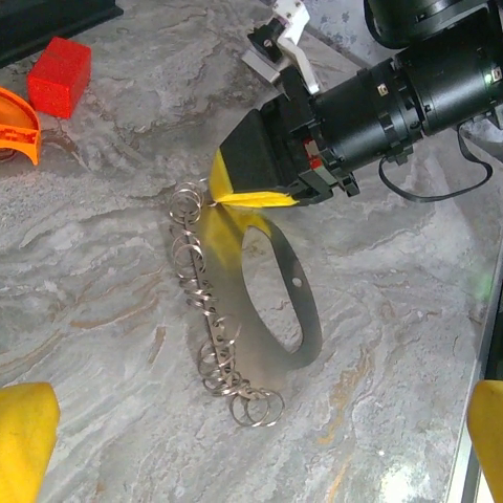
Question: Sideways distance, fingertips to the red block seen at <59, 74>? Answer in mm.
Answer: 150 mm to the left or so.

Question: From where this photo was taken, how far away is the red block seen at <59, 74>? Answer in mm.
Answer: The depth is 303 mm.

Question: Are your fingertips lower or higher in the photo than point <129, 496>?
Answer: In the photo, the fingertips appear higher than point <129, 496>.

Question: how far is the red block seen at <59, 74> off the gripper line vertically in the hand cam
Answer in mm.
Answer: Looks like 60 mm up.

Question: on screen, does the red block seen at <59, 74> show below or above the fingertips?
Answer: The red block seen at <59, 74> appears above the fingertips in the picture.

